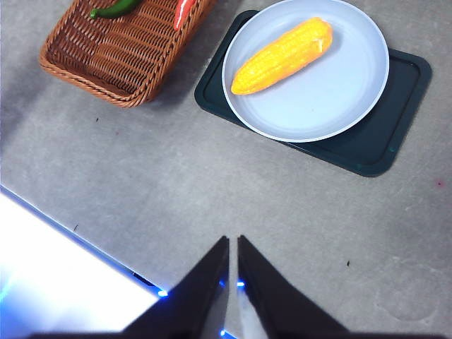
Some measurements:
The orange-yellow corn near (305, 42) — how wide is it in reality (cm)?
It's about 4.4 cm across.
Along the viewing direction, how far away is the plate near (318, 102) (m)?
Roughly 0.398 m from the viewpoint.
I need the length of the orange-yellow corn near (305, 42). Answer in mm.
It measures roughly 139 mm.
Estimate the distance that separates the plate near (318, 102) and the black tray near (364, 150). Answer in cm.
About 8.1 cm apart.
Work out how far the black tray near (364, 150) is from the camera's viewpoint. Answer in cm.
I'd estimate 37.1 cm.
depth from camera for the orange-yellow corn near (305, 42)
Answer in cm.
It's roughly 37.5 cm from the lens.
